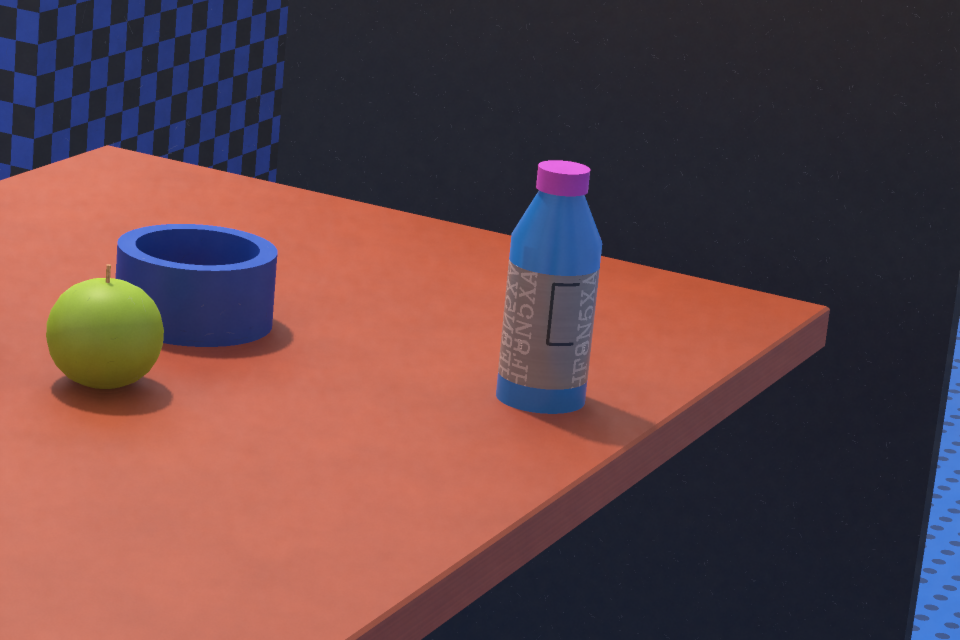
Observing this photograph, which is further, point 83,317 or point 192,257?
point 192,257

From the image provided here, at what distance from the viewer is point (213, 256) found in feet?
5.783

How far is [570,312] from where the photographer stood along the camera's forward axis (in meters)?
1.617

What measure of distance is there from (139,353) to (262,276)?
14.1 cm

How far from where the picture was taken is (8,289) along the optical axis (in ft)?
5.785

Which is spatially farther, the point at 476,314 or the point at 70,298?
the point at 476,314

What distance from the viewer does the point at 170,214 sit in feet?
6.417

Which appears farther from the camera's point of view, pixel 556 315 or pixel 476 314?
pixel 476 314

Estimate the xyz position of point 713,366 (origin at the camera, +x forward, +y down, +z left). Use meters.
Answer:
(1.745, 0.029, -0.145)

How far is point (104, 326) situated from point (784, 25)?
2.525 ft

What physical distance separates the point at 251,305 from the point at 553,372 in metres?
0.198

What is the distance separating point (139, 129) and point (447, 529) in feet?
6.311

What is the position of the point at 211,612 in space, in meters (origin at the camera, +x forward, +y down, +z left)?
(1.326, 0.138, 0.126)

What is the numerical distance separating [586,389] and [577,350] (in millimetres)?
35

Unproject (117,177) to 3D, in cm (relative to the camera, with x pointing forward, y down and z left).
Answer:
(203.4, -10.3, 26.2)

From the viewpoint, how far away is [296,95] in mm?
2365

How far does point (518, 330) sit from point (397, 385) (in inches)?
3.31

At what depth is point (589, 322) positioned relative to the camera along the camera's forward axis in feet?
5.351

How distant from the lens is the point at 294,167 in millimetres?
2383

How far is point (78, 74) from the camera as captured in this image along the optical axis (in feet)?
10.379

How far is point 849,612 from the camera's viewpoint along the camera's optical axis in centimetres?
225.1
